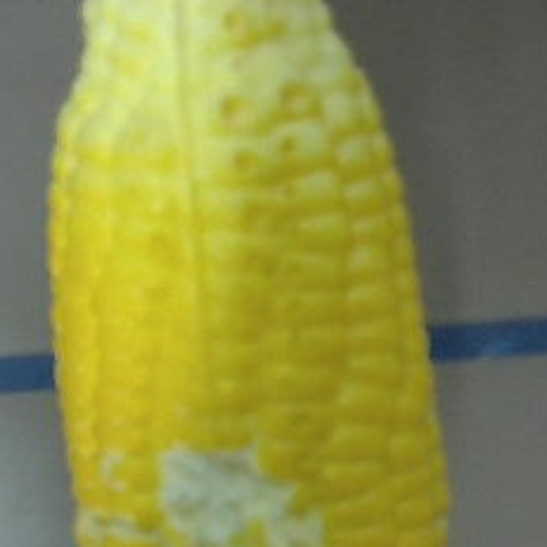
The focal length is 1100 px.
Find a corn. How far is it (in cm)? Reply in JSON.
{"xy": [259, 462], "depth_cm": 12.2}
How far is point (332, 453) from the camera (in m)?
0.124
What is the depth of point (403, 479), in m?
0.127
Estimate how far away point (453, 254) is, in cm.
28.7
